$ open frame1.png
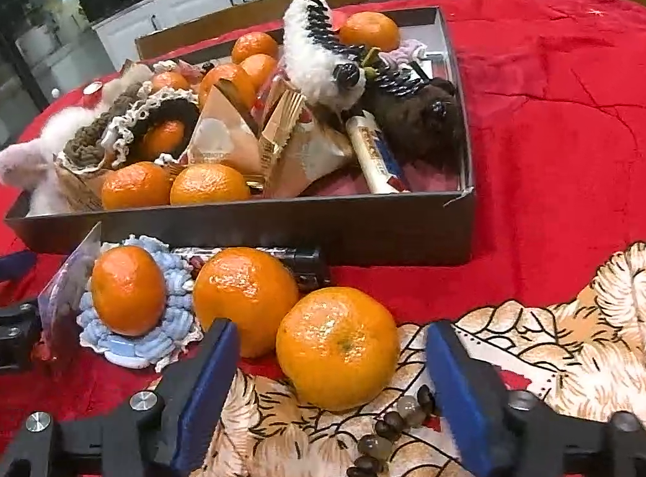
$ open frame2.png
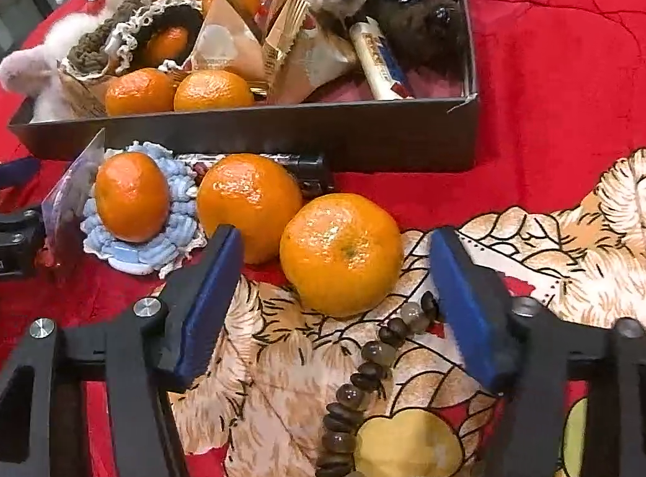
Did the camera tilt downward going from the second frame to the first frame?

no

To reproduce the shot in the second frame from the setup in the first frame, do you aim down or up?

down

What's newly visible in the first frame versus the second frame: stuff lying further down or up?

up

